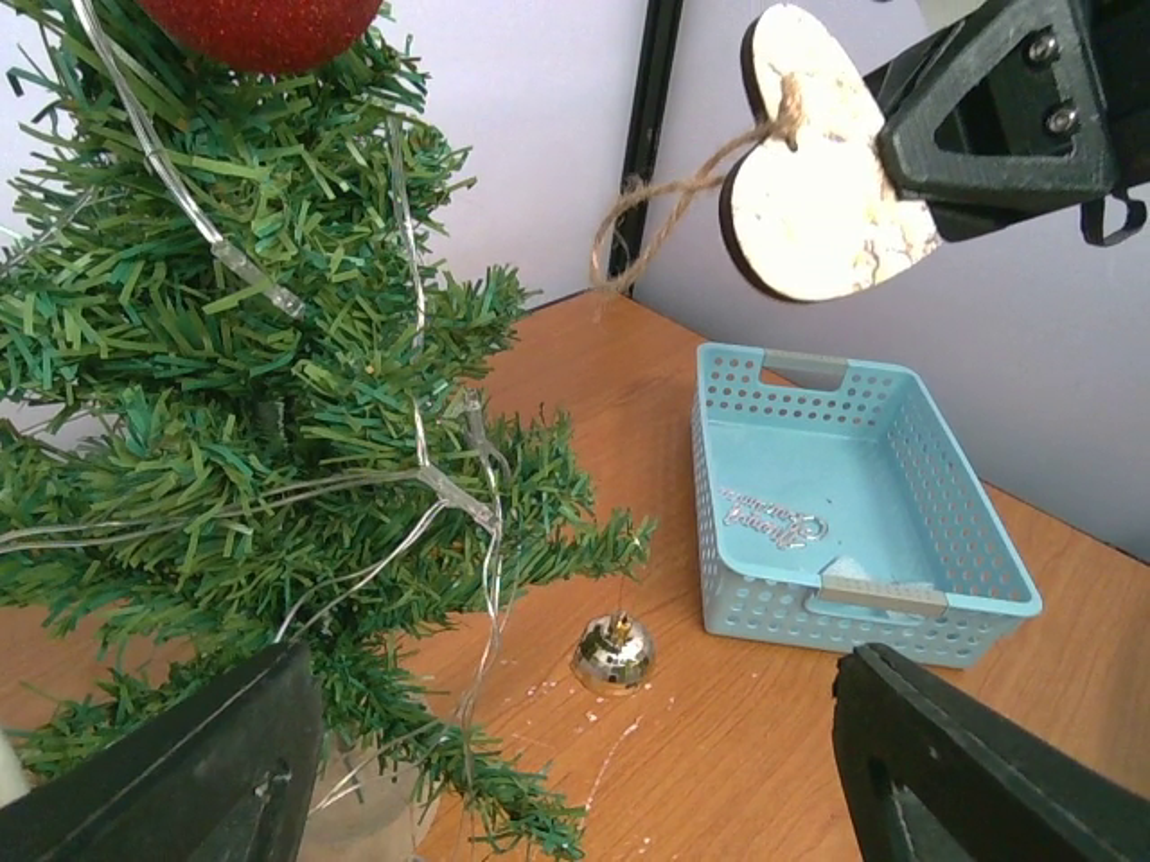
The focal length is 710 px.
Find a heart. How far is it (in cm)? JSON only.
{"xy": [816, 223], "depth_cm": 17.0}
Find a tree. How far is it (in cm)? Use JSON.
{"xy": [248, 480], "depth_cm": 17.0}
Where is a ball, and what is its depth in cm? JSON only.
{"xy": [274, 36], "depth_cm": 11.9}
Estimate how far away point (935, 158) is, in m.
0.19
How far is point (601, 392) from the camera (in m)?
0.74
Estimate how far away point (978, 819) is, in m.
0.06
